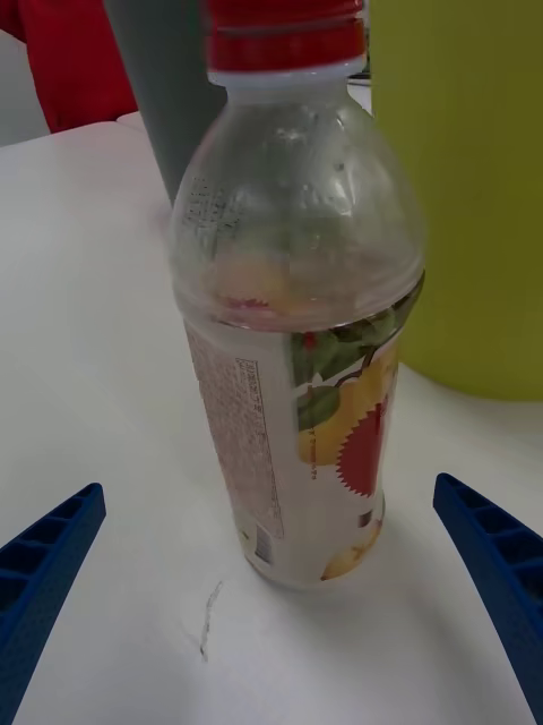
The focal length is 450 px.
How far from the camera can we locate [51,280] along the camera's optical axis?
418 millimetres

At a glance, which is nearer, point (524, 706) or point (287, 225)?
point (287, 225)

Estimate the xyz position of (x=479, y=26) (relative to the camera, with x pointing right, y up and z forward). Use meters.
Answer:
(0.076, 0.121, 0.157)

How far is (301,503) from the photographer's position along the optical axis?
0.14 metres

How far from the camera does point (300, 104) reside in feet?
0.27

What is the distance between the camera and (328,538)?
6.30 inches

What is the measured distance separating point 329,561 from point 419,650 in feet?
0.16

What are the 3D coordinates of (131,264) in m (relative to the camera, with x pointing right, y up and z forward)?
(-0.132, 0.099, 0.433)

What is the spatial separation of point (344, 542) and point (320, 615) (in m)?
0.04

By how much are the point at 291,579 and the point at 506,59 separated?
0.21m

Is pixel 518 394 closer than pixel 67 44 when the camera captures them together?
Yes

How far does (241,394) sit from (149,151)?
0.72 m

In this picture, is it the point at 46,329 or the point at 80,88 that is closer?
the point at 46,329

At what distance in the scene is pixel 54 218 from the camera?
53.9cm

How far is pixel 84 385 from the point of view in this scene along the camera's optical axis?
29.7cm

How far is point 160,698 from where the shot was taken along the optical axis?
0.525ft

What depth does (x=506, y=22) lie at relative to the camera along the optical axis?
152 mm
